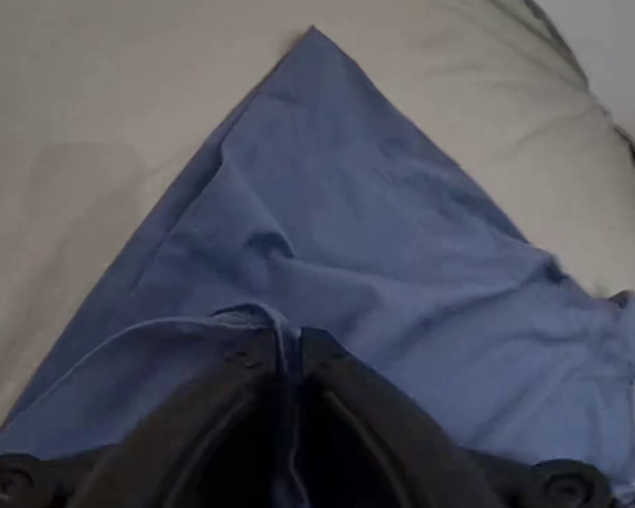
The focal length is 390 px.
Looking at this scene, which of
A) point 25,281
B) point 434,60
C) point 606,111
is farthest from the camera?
point 606,111

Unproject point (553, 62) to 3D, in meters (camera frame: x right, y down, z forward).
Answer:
(0.532, -0.387, 0.677)

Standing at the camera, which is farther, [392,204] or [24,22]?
[392,204]

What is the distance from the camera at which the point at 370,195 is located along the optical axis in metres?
0.231

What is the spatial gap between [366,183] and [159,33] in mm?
153

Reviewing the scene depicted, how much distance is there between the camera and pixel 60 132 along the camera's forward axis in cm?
14.2

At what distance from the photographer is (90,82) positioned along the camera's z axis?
153mm

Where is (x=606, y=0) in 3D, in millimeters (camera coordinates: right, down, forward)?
(806, -614, 688)

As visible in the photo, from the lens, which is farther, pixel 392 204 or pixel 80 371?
pixel 392 204

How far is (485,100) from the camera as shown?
1.248ft

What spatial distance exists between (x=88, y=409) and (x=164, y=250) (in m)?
0.074

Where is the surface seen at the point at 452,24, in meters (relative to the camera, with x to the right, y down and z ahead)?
(0.174, -0.273, 0.400)

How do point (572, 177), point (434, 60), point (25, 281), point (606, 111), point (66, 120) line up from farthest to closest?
point (606, 111) → point (572, 177) → point (434, 60) → point (66, 120) → point (25, 281)

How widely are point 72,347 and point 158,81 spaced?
13.7 cm

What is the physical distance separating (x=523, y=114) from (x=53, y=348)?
535mm

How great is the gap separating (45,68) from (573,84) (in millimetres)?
1011

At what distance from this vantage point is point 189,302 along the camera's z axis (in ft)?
0.520

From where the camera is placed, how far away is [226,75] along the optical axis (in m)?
0.200

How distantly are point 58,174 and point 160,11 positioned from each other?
12.1 cm

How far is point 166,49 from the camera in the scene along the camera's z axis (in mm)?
181

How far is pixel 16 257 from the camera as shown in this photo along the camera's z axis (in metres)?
0.123

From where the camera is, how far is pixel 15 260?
0.123 meters
